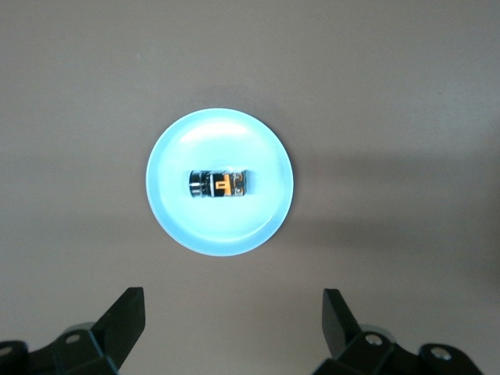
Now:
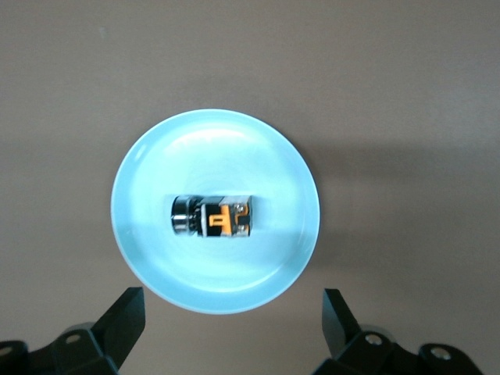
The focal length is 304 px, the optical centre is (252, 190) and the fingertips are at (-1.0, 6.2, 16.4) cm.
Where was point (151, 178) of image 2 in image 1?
[174, 158]
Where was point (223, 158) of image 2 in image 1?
[225, 144]
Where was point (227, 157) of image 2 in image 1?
[228, 143]
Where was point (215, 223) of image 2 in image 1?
[220, 187]
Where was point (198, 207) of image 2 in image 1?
[207, 176]
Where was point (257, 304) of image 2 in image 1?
[249, 248]
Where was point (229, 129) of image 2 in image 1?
[229, 122]
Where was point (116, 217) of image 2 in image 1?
[149, 186]
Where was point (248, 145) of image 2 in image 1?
[242, 134]
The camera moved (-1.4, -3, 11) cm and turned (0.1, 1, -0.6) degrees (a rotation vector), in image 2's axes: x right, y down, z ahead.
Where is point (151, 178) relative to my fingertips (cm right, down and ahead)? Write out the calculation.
Same point in image 1: (174, 158)
Lens distortion: small
Without the rotation = (174, 158) rotated by (-0.1, -1, 0.6) degrees = (169, 158)
Disparity in y = 158 − 178 = -20 px
Pixels from centre = 158 − 190 = -32 px
Depth = (focal length × move down − pixels from centre × move ahead) / disparity = (304 × (-3) − (-32) × 11) / (-20) = (-912 − (-352)) / (-20) = -560 / (-20) = 28.0 cm
Right of the camera = (x − centre x) × depth / focal length = (151 − 252) × 28.0 / 304 = -9.3 cm
Down from the camera = (y − centre y) × depth / focal length = (178 − 190) × 28.0 / 304 = -1.1 cm
Offset = (right, down, depth) − fingertips = (-9.3, -1.1, 28.0) − (-1.0, 6.2, 16.4) = (-8.3, -7.3, 11.6) cm
Between the fingers? no
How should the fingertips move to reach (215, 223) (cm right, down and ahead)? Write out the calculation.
Same point in image 1: (220, 187)
Lens distortion: small
Without the rotation = (220, 187) rotated by (-0.1, -1, 0.6) degrees = (215, 187)
Disparity in y = 187 − 223 = -36 px
Pixels from centre = 187 − 190 = -3 px
Depth = (focal length × move down − pixels from centre × move ahead) / disparity = (304 × (-3) − (-3) × 11) / (-36) = (-912 − (-33)) / (-36) = -879 / (-36) = 24.4 cm
Right of the camera = (x − centre x) × depth / focal length = (215 − 252) × 24.4 / 304 = -3.0 cm
Down from the camera = (y − centre y) × depth / focal length = (223 − 190) × 24.4 / 304 = 2.6 cm
Offset = (right, down, depth) − fingertips = (-3.0, 2.6, 24.4) − (-1.0, 6.2, 16.4) = (-2.0, -3.6, 8.0) cm
Between the fingers? no
